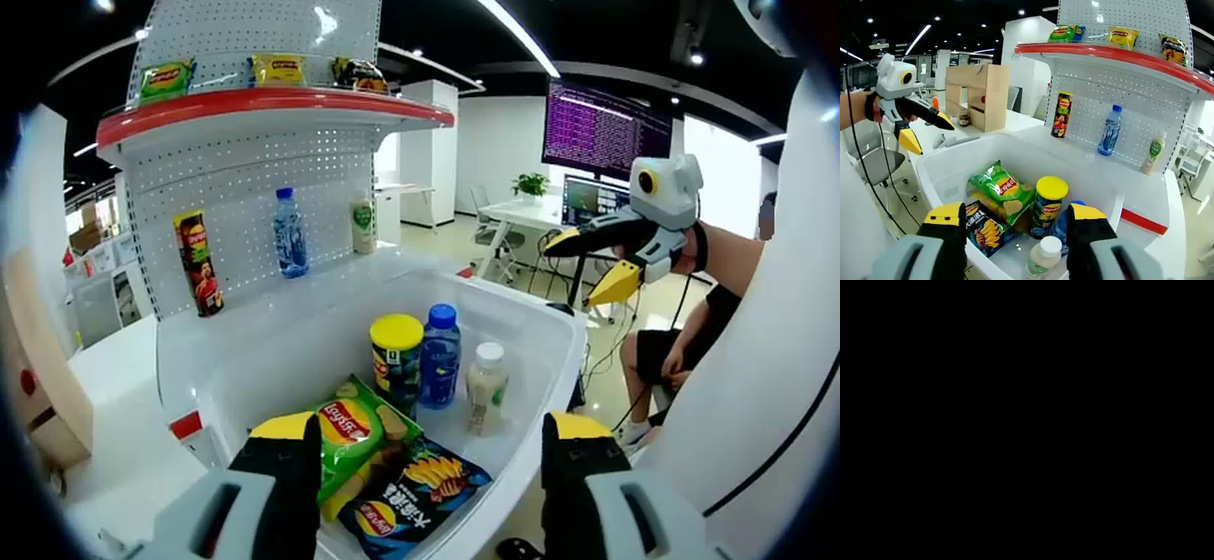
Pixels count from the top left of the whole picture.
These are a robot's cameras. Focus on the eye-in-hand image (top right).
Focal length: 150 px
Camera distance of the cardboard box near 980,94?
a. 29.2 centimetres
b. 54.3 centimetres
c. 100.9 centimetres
c
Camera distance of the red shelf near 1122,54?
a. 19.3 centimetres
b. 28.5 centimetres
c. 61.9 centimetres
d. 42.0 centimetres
b
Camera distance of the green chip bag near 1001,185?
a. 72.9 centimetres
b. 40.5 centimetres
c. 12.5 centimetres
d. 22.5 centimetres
b
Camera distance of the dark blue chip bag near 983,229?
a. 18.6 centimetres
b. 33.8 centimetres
b
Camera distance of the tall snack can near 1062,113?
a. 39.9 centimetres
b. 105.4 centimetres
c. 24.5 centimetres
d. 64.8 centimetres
d
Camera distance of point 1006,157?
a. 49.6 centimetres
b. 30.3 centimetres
a
